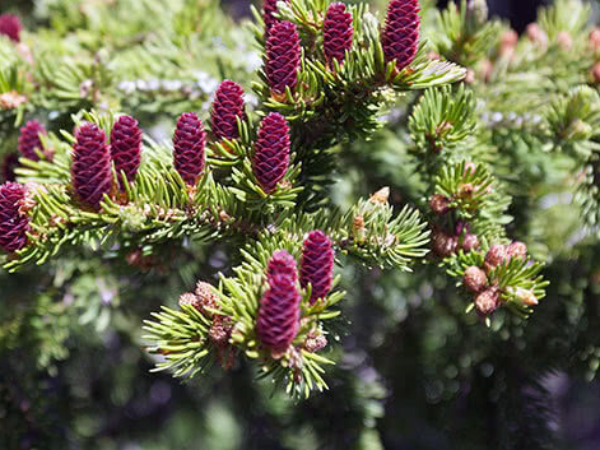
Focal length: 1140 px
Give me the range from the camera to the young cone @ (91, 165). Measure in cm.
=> Depth: 37 centimetres.
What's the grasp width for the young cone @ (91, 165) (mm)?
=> Best guess: 12 millimetres.
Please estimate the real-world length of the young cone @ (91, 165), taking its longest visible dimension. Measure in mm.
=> around 27 millimetres
